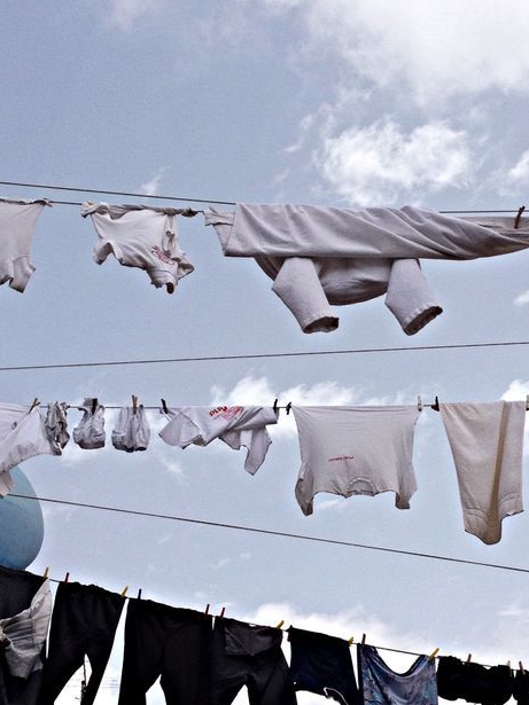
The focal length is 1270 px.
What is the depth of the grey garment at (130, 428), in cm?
761.3
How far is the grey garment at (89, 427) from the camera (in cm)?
751.2
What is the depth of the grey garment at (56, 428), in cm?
733.2
